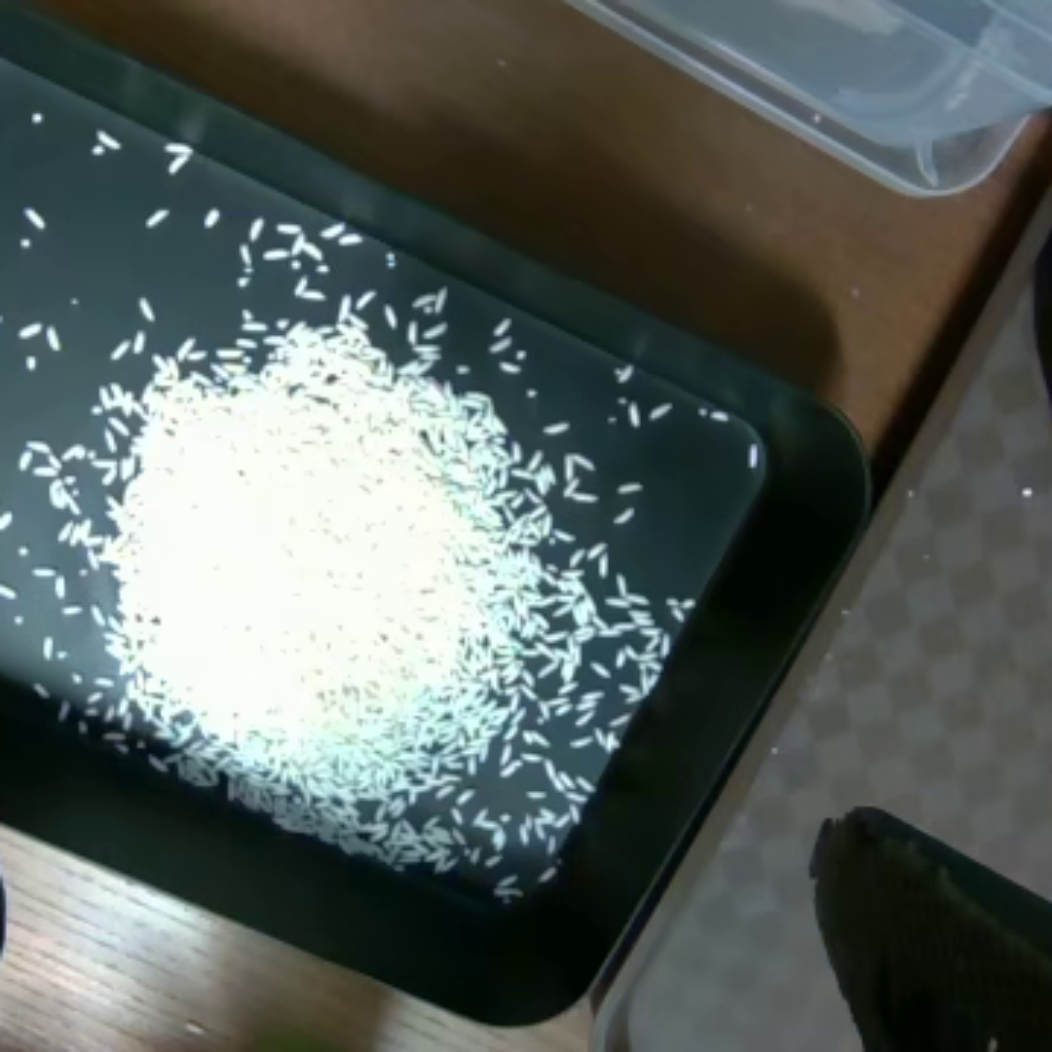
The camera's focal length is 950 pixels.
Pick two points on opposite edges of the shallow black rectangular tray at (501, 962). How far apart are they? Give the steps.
Real size ≈ 19.1 cm
Edges: (87, 854), (367, 183)
Apparent size = √((367 - 87)² + (854 - 183)²) = 727 px
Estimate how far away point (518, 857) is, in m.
0.29
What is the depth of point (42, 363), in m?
0.26
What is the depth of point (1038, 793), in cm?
28.3
